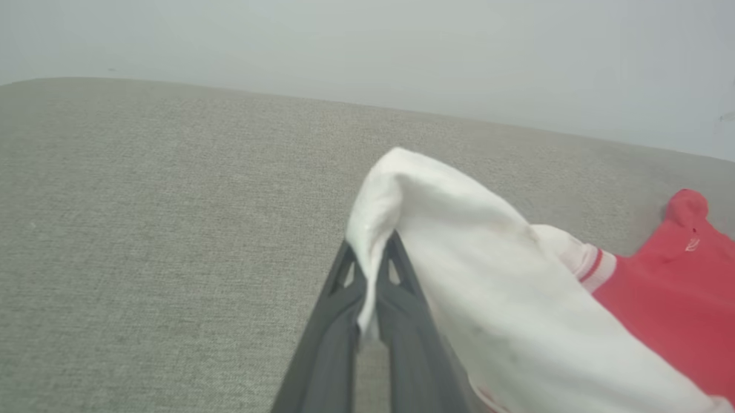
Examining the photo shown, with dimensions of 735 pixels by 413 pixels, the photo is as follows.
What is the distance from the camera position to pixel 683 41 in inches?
22.00

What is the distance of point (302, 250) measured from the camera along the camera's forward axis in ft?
0.747

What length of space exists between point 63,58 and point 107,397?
0.620 metres

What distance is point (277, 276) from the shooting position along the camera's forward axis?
21.1 centimetres

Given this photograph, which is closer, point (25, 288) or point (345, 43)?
point (25, 288)

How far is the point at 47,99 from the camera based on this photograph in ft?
1.157

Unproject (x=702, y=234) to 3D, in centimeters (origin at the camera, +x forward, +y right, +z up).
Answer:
(29.9, 30.3, -2.5)

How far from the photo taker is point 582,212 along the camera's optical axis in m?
0.302

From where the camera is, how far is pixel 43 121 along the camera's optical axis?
31.9 centimetres

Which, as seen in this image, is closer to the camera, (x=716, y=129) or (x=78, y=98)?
(x=78, y=98)

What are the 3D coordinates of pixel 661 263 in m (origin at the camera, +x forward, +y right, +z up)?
(0.263, 0.229, -0.045)

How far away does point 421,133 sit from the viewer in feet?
1.245

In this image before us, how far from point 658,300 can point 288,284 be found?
0.811 feet

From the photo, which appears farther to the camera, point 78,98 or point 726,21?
point 726,21

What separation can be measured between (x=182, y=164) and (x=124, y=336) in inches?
5.64

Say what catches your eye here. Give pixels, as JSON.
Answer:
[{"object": "white sleeve", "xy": [480, 290]}]

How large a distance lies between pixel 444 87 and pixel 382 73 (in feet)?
0.353

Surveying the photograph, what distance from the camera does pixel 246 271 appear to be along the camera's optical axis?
21.1 centimetres
